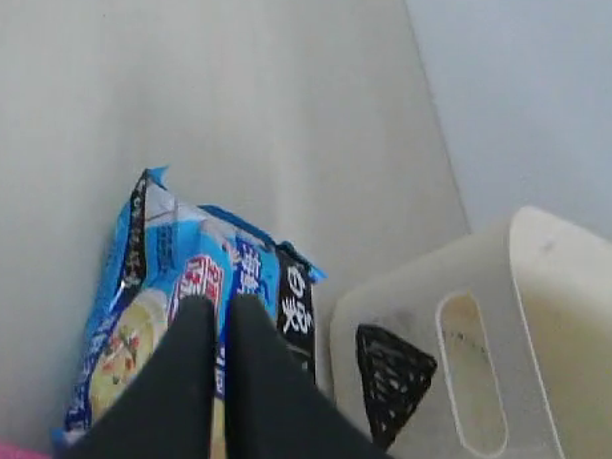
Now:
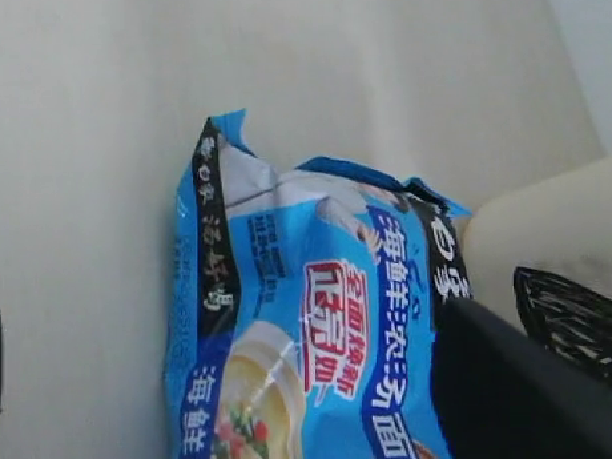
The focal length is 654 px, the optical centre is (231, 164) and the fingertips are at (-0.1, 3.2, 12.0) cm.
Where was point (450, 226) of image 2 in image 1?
[305, 277]
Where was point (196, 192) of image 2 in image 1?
[130, 214]
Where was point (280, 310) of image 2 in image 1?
[166, 284]
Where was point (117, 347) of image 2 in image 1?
[62, 300]
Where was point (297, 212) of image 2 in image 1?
[186, 226]
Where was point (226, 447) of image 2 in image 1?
[112, 348]
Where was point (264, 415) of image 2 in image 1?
[139, 335]
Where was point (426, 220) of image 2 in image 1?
[284, 263]
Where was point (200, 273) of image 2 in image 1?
[123, 264]
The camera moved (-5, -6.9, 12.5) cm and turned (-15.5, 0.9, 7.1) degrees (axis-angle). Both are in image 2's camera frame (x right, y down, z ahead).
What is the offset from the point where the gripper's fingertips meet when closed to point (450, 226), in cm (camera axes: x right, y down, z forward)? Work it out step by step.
In image 1: (305, 277)
Lens distortion: small
With the camera's turn undone = (305, 277) rotated by (15.5, -0.9, -7.1) degrees = (296, 90)
Parallax in x = 296 - 450 = -154 px
Pixels from centre = 296 - 231 = 65 px
Depth = (focal length × move right - pixels from centre × move ahead) / parallax = (654 × (-5) - 65 × 12.5) / (-154) = (-3270 - 812.5) / (-154) = -4082.5 / (-154) = 26.5 cm
Right of the camera = (x - centre x) × depth / focal length = (450 - 231) × 26.5 / 654 = 8.9 cm
Down from the camera = (y - centre y) × depth / focal length = (226 - 164) × 26.5 / 654 = 2.5 cm
Offset = (right, down, depth) - fingertips = (8.9, 2.5, 26.5) - (-0.1, 3.2, 12.0) = (9.0, -0.7, 14.5) cm
Between the fingers? no
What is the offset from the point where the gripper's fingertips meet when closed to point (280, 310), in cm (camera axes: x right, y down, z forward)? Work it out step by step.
In image 1: (166, 284)
Lens distortion: small
With the camera's turn undone = (166, 284) rotated by (15.5, -0.9, -7.1) degrees = (161, 114)
Parallax in y = 114 - 310 = -196 px
Pixels from centre = 114 - 164 = -50 px
Depth = (focal length × move down - pixels from centre × move ahead) / parallax = (654 × (-6.9) - (-50) × 12.5) / (-196) = (-4512.6 - (-625)) / (-196) = -3887.6 / (-196) = 19.8 cm
Right of the camera = (x - centre x) × depth / focal length = (280 - 231) × 19.8 / 654 = 1.5 cm
Down from the camera = (y - centre y) × depth / focal length = (310 - 164) × 19.8 / 654 = 4.4 cm
Offset = (right, down, depth) - fingertips = (1.5, 4.4, 19.8) - (-0.1, 3.2, 12.0) = (1.6, 1.2, 7.8) cm
Between the fingers? no
